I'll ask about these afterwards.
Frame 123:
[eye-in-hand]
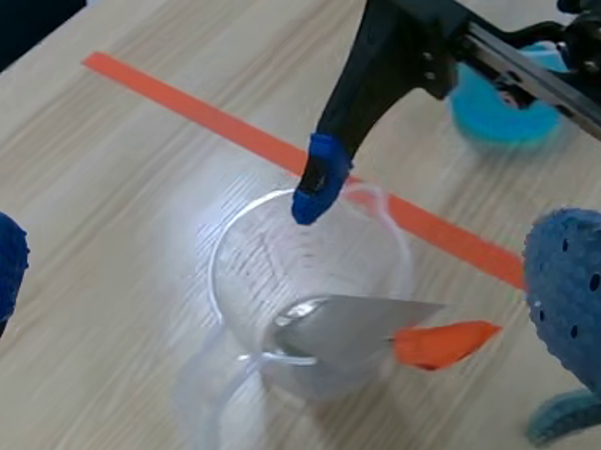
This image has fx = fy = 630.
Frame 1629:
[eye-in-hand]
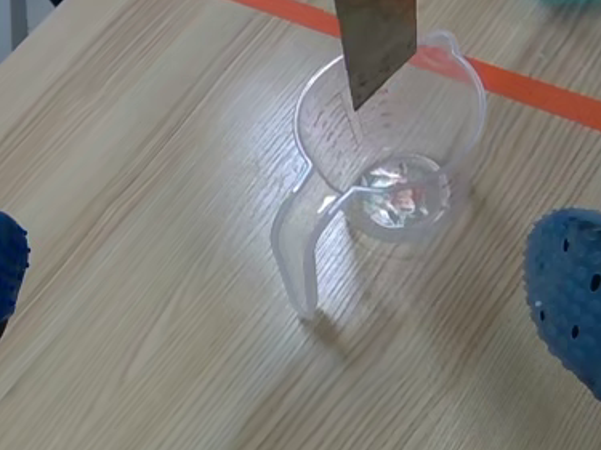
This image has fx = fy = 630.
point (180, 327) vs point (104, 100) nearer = point (180, 327)
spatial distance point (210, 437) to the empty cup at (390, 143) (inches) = 8.1
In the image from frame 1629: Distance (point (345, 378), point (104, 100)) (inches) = 11.7
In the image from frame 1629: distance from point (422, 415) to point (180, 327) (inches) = 5.8
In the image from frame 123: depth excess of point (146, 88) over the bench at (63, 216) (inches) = 2.8
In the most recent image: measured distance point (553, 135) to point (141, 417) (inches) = 11.6
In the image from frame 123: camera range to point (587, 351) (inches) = 3.9
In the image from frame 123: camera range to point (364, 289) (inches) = 14.4
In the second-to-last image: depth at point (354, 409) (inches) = 13.4
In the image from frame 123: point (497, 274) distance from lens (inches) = 14.9
